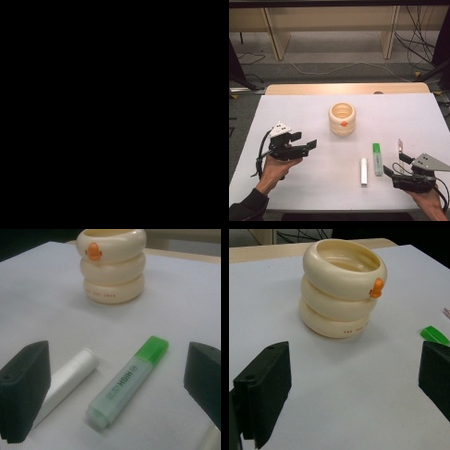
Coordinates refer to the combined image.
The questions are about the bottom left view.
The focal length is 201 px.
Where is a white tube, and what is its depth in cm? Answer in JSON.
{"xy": [67, 379], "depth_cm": 19.2}
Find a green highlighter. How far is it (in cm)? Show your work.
Position in the image: (127, 379)
Edge pixels: (117, 375), (136, 390)
Size in the image = √((136 - 117)² + (390 - 375)²) = 24 px
Physical size ≈ 2.3 cm
Depth = focal length · physical size / size in the image = 201 · 2.3 / 24 = 19.3 cm
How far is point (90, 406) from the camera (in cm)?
17.4
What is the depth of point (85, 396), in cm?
19.9
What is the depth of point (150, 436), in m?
0.16
